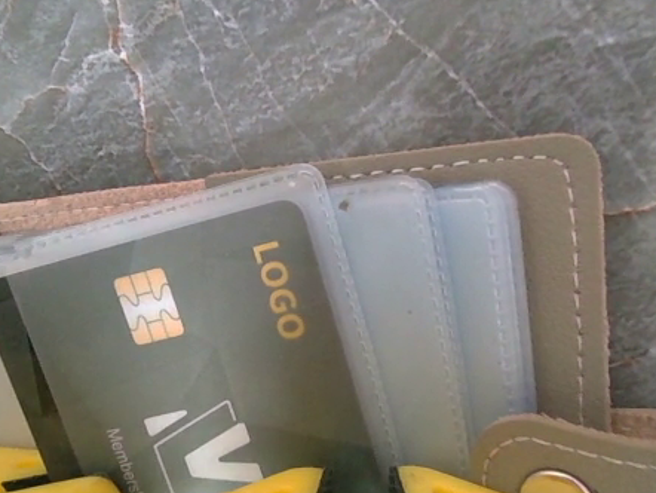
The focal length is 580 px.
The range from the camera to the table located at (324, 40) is 0.087 meters.
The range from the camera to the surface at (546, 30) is 0.077 meters.
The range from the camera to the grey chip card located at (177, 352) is 0.091 meters.
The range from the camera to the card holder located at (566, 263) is 0.077 meters.
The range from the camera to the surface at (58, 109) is 0.104 meters.
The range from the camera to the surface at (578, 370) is 0.080 meters.
